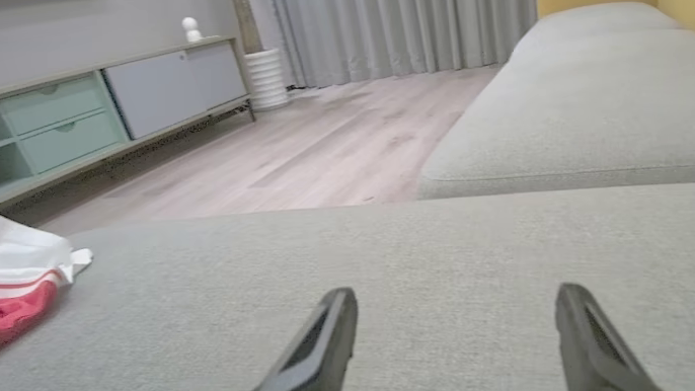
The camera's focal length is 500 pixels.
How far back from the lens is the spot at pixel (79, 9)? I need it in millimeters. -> 2772 mm.
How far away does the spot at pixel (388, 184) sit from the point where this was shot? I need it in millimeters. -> 1696 mm.
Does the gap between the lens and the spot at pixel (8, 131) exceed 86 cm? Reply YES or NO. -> YES.
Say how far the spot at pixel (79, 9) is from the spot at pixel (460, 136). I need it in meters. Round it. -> 2.59 m.
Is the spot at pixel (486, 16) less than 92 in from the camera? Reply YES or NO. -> NO.
